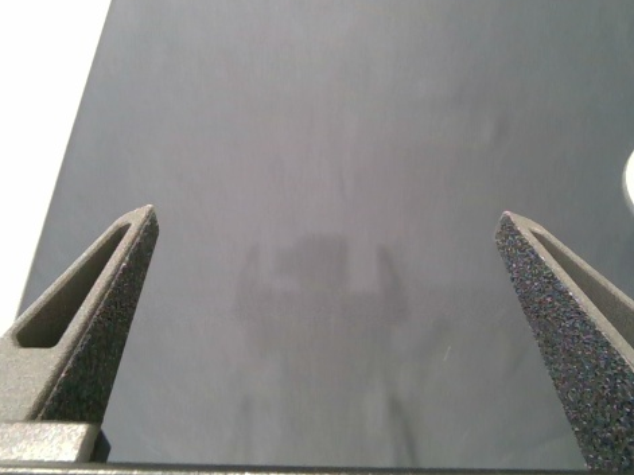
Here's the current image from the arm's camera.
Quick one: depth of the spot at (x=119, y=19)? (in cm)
The camera is 48.8 centimeters from the spot at (x=119, y=19).

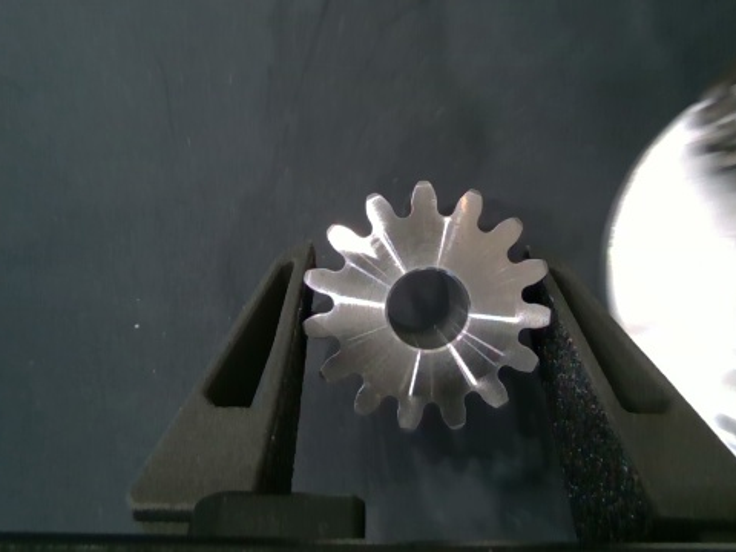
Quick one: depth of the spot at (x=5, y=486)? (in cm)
The camera is 19.3 centimeters from the spot at (x=5, y=486).

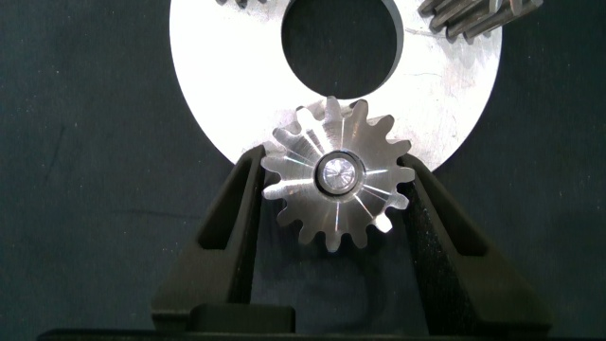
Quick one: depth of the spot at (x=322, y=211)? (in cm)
The camera is 10.1 centimeters from the spot at (x=322, y=211).

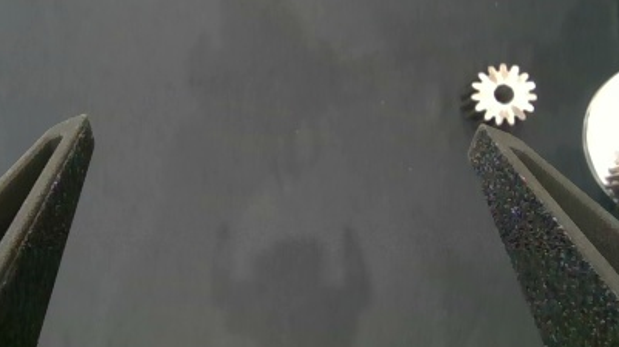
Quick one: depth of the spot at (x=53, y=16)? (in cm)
The camera is 45.5 centimeters from the spot at (x=53, y=16).

